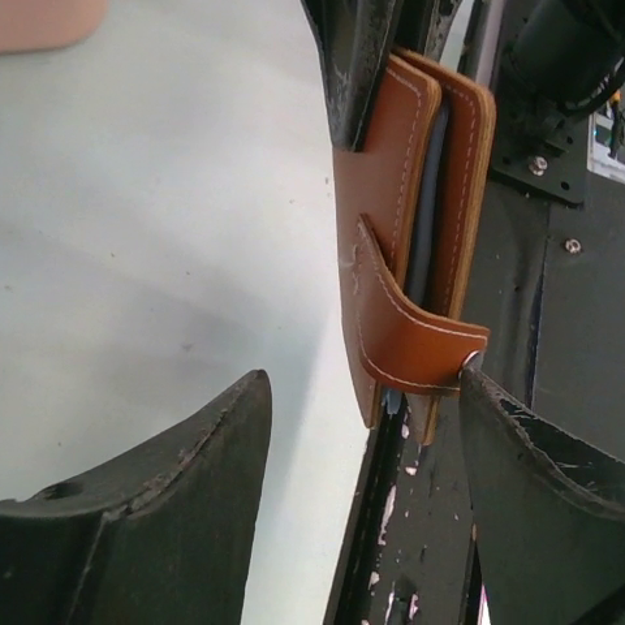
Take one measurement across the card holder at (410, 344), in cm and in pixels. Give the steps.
Physical size ≈ 8.1 cm
Opposite edges: (406, 395), (416, 54)
Size in pixels = √((416 − 406)² + (395 − 54)²) = 341 px
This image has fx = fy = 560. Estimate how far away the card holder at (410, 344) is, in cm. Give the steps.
Distance from the camera = focal length × physical size ÷ size in pixels = 560 × 8.1 ÷ 341 = 13.3 cm
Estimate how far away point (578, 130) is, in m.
0.367
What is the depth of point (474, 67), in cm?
37.5
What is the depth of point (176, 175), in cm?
27.5
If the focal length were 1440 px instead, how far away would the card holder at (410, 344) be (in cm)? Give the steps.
Distance from the camera = focal length × physical size ÷ size in pixels = 1440 × 8.1 ÷ 341 = 34.2 cm
